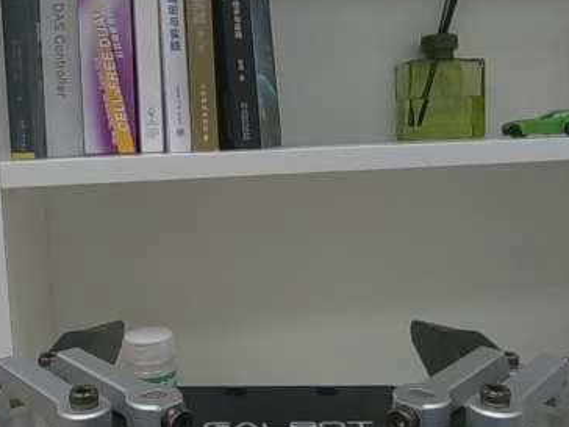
Operator: how far between the spot at (521,246) and the spot at (158,8)
(Unit: inches) Number only.
Robot: 21.5
Operator: Depth reading at the spot at (158,8), in inches? Number only.
Robot: 18.5
Operator: camera to the spot at (521,246) distance pls
(Unit: inches) Number only.
Robot: 31.1
Operator: Does the spot at (363,230) fall at a range of less than 70in from the camera?
Robot: Yes.
Operator: Check: the spot at (214,182) nearer than 30in to camera?
Robot: Yes.
Operator: Compute the depth of the spot at (41,96) in camera coordinates. (Unit: inches) Number only.
Robot: 18.6
